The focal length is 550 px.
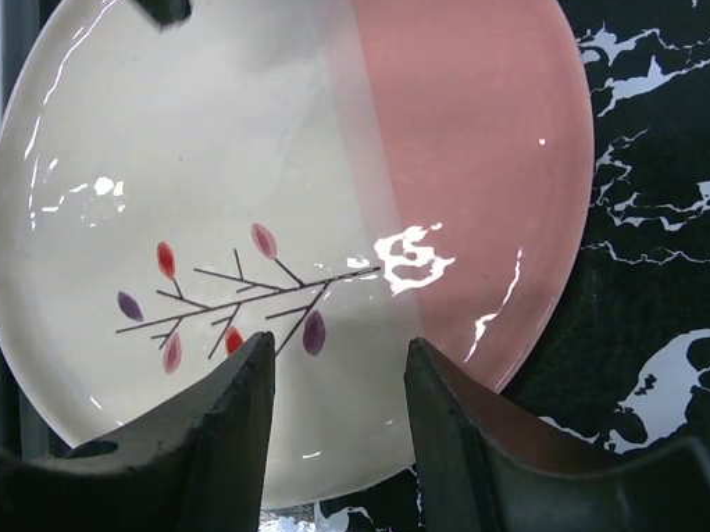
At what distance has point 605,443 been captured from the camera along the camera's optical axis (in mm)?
143

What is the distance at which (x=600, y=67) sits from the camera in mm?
162

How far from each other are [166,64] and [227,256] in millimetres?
77

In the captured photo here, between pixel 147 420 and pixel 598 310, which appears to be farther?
pixel 598 310

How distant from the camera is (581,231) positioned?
0.147 meters

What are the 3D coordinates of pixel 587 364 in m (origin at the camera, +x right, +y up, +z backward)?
(0.063, -0.027, -0.148)

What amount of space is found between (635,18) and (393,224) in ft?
0.306

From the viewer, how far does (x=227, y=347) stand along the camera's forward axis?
0.554 ft

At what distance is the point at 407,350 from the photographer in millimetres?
154

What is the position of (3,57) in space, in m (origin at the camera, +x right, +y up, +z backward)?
(-0.153, 0.091, -0.232)

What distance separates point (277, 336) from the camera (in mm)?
165

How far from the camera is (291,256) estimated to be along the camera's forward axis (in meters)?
0.169

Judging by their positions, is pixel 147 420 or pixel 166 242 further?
pixel 166 242

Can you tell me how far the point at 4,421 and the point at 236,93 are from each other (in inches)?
5.88

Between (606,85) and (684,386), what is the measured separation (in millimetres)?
87

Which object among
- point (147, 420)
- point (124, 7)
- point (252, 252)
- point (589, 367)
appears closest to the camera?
point (147, 420)

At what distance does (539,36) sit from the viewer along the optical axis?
159 mm

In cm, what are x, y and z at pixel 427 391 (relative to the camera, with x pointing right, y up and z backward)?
(1.5, -2.6, -11.2)

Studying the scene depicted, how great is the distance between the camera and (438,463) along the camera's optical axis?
0.328 ft

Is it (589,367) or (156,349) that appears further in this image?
(156,349)

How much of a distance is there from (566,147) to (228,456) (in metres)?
0.119

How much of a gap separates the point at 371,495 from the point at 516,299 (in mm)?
70

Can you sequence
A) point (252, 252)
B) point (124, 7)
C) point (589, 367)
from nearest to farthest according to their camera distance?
1. point (589, 367)
2. point (252, 252)
3. point (124, 7)
